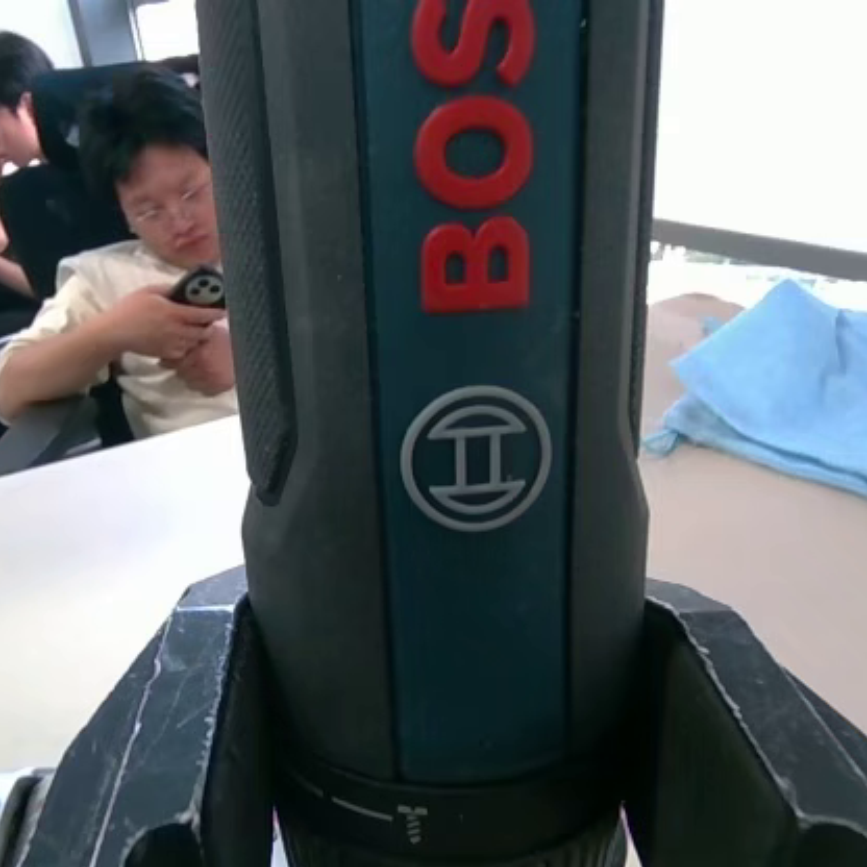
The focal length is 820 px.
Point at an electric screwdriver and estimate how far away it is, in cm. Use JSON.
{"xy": [432, 165], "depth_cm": 5.8}
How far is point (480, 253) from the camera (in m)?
0.060
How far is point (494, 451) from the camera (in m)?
0.063
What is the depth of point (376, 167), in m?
0.058
